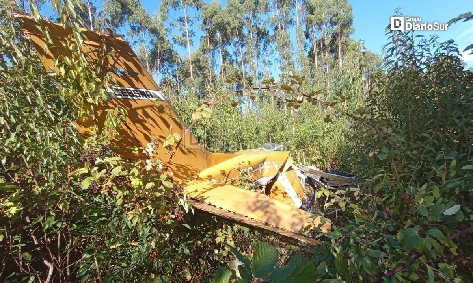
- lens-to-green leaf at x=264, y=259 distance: 60.3 cm
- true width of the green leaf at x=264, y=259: 5.9 cm
